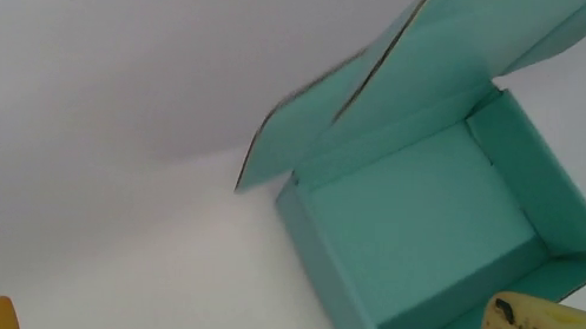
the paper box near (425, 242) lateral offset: Right: 10 cm.
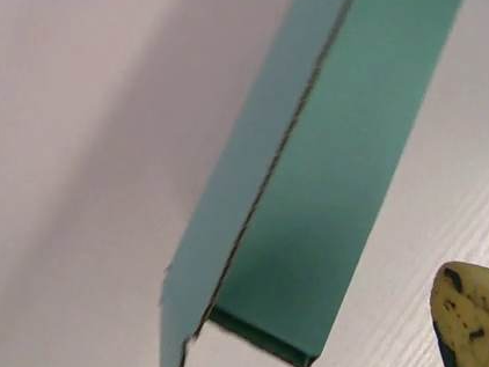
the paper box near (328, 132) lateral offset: Right: 4 cm.
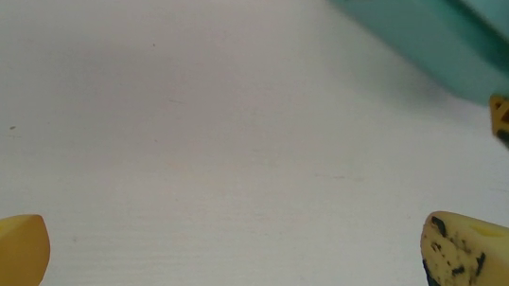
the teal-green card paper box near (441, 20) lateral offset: Right: 12 cm.
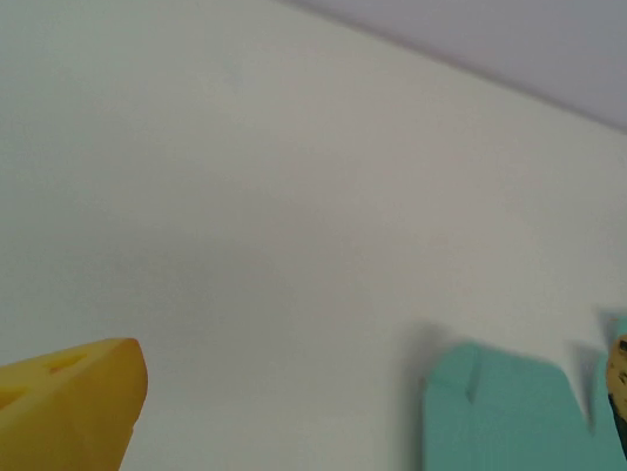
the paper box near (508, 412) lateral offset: Right: 9 cm.
